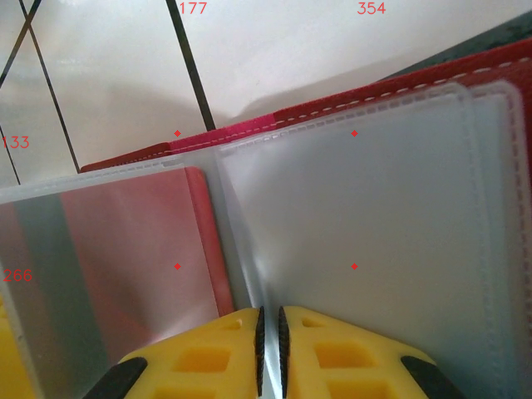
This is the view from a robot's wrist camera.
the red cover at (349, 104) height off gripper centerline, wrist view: Up: 0.060 m
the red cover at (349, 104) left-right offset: Right: 0.015 m
